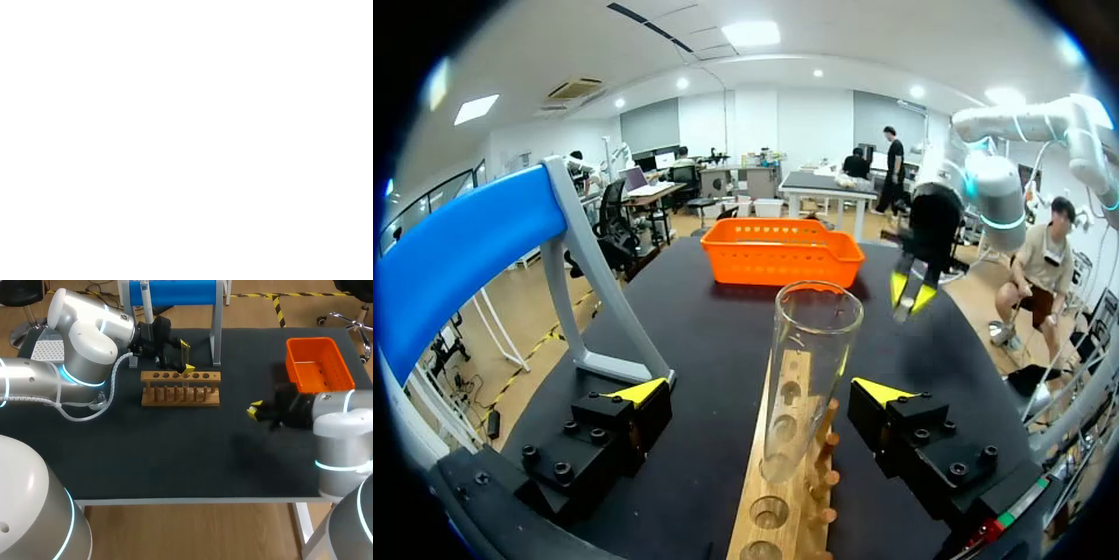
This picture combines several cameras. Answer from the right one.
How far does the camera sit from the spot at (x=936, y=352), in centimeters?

Seen from the camera, the spot at (x=936, y=352) lies at a depth of 29.4 centimeters.

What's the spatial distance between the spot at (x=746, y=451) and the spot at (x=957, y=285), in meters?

Taking depth into account, the spot at (x=746, y=451) and the spot at (x=957, y=285) are 2.617 meters apart.

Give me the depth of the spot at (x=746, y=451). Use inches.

Relative to the camera, the spot at (x=746, y=451) sits at a depth of 8.0 inches.

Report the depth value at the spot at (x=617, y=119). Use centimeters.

The distance between the lens and the spot at (x=617, y=119) is 430.5 centimeters.

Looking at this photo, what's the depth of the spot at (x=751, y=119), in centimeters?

The depth of the spot at (x=751, y=119) is 408.8 centimeters.

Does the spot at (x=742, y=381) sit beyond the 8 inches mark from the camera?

yes

